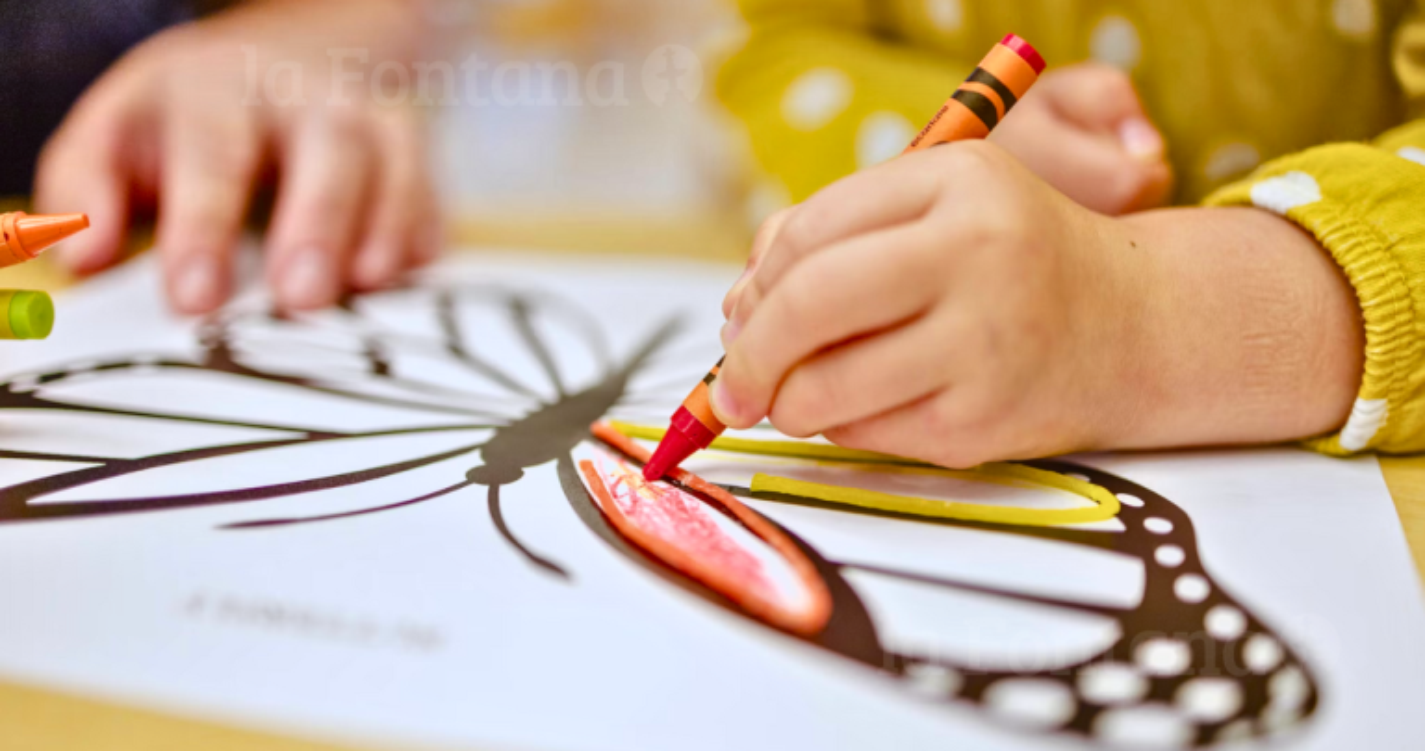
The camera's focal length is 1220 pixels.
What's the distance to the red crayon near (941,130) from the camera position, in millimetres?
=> 185 mm
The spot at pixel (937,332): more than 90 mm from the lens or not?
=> yep
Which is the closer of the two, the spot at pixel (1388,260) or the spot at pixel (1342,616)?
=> the spot at pixel (1342,616)
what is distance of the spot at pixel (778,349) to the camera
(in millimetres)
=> 173 mm
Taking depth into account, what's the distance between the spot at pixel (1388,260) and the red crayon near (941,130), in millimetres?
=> 76 mm
